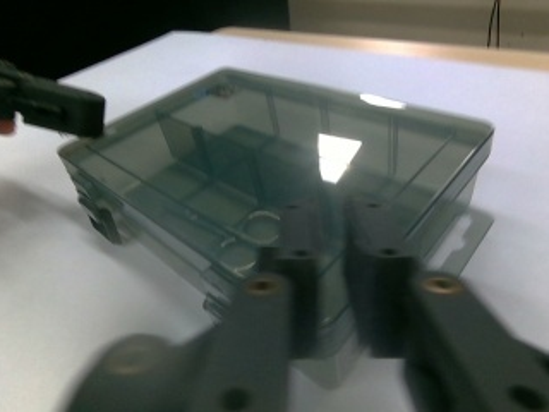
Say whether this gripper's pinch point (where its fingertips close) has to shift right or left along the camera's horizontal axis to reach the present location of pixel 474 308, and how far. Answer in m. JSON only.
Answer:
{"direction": "right", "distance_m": 0.017}

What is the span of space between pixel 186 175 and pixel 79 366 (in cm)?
11.8

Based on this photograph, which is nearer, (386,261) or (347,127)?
(386,261)

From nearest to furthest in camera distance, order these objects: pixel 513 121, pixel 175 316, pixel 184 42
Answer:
1. pixel 175 316
2. pixel 513 121
3. pixel 184 42

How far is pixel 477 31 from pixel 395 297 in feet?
4.98

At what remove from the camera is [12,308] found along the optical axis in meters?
0.20

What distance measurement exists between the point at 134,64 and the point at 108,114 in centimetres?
14.6

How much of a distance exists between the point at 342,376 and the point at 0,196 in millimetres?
288

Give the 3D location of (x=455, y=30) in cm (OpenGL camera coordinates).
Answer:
(65.4, 63.6, -129.9)

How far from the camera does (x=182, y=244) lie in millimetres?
147

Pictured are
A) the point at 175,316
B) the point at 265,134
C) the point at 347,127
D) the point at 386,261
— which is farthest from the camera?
the point at 265,134

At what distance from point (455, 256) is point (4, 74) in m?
0.25

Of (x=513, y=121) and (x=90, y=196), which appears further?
(x=513, y=121)

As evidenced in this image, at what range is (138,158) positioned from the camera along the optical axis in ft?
0.79

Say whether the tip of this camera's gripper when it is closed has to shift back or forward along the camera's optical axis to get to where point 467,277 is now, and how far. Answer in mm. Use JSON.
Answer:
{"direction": "forward", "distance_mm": 49}

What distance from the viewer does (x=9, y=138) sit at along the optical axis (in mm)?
374

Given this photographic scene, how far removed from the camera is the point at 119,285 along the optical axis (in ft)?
0.64

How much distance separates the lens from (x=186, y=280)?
0.18m

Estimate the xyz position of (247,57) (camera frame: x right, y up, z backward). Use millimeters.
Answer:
(-30, 173, -437)

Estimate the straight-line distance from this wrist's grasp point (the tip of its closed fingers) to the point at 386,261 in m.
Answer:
0.04

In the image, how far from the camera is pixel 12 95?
205mm

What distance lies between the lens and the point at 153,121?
25.3cm

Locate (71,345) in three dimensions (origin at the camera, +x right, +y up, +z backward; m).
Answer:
(-0.091, -0.063, -0.172)

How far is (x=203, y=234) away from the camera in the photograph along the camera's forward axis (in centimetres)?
19.3

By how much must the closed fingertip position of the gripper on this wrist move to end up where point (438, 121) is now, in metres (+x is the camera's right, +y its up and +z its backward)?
(0.058, 0.045, -0.053)

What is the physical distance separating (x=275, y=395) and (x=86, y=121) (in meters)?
0.21
